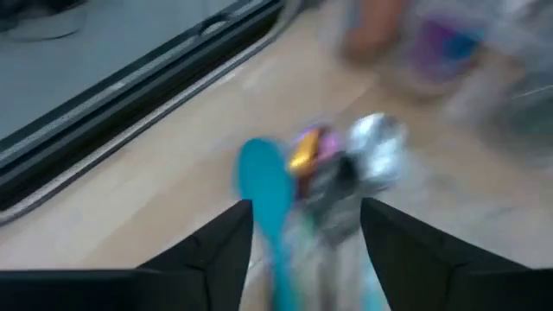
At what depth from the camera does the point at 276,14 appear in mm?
272

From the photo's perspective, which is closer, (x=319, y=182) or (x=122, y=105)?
(x=319, y=182)

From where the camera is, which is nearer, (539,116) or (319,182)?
(319,182)

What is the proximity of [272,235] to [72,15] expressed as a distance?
204.1 cm

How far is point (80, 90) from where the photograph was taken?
1.30m

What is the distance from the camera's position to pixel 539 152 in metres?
0.20

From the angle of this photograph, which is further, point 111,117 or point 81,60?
point 81,60

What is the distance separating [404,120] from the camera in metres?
0.22

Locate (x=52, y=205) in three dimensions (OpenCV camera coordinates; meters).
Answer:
(-0.154, 0.032, 0.188)

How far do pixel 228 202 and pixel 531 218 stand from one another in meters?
0.20

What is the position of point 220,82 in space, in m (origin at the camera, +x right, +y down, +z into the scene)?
(-0.051, -0.066, 0.245)

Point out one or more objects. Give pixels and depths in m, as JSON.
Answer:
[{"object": "silver spoon", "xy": [380, 148], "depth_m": 0.184}, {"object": "blue spoon", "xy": [263, 185], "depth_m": 0.179}]

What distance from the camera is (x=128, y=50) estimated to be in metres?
1.45

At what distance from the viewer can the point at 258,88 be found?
242mm

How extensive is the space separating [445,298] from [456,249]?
1.2 cm

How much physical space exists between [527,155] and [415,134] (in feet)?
0.26

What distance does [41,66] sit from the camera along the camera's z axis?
4.547ft

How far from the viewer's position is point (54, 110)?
1.24m
